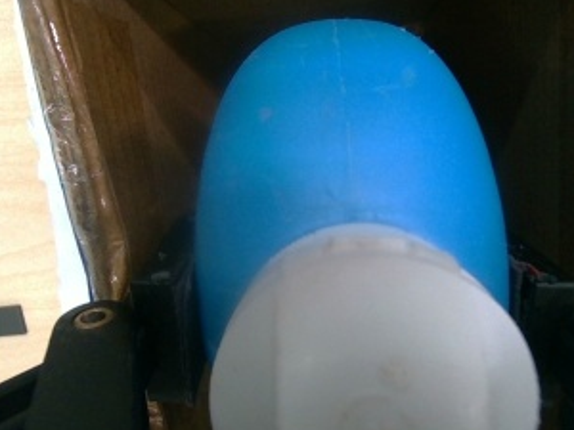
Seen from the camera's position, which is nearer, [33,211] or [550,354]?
[550,354]

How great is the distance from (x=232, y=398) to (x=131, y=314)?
27 mm

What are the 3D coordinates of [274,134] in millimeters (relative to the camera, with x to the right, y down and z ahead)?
(-2, -14, 75)

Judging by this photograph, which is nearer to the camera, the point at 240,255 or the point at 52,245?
the point at 240,255

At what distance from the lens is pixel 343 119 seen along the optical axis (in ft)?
0.240

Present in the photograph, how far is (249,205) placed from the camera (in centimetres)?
7.5

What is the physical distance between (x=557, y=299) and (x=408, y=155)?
0.123 feet

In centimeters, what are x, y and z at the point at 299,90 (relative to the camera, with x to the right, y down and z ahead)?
(0.2, -2.3, 7.6)

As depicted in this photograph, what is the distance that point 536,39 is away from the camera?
3.99 inches

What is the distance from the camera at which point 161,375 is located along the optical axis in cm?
7.9

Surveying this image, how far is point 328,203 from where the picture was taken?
71 millimetres

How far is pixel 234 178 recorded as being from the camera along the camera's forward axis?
3.02 inches

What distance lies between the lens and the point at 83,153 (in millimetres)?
66

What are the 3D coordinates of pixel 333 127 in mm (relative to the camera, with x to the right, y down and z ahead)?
(8, -16, 73)

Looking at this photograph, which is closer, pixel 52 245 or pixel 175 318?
pixel 175 318

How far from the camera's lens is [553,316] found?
7.5cm

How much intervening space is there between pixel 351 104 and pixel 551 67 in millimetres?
57

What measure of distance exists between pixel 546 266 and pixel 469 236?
0.019 m

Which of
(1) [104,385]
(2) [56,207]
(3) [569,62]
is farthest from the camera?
(2) [56,207]

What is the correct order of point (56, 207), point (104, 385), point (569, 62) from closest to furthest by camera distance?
1. point (104, 385)
2. point (569, 62)
3. point (56, 207)

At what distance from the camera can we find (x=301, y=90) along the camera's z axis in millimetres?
76
